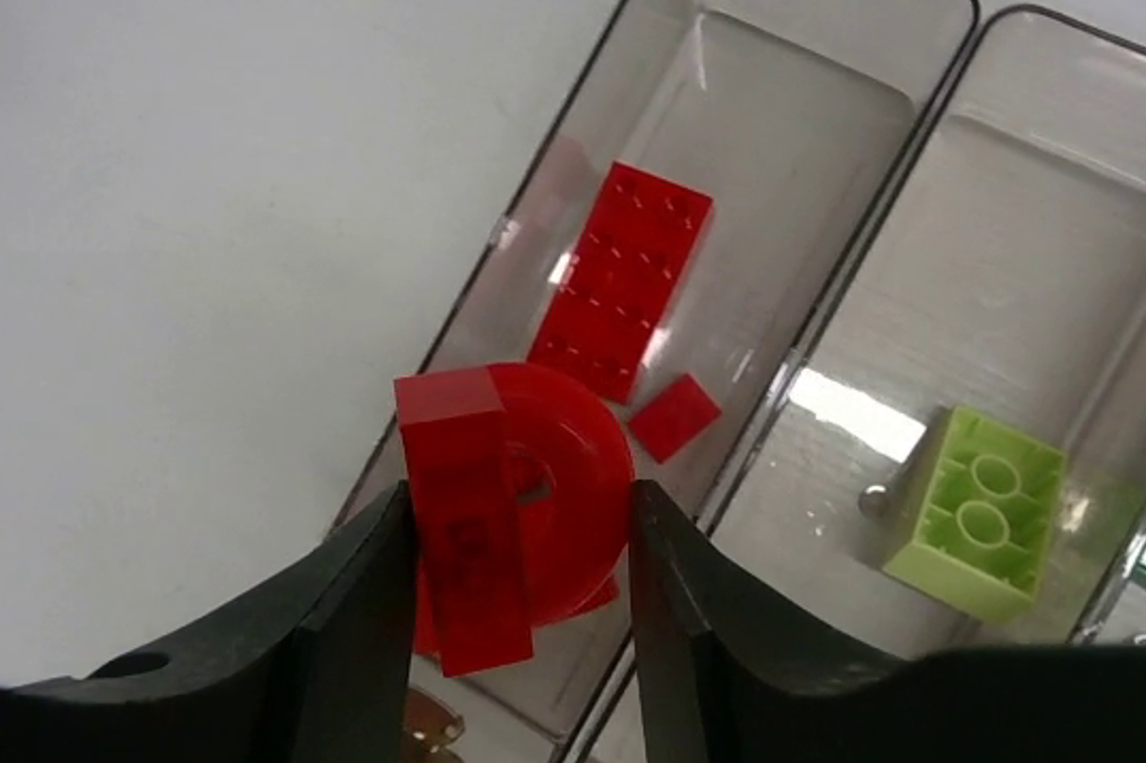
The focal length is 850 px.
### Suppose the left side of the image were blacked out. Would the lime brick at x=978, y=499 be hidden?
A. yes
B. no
B.

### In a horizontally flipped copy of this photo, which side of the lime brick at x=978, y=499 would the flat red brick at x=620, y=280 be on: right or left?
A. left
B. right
B.

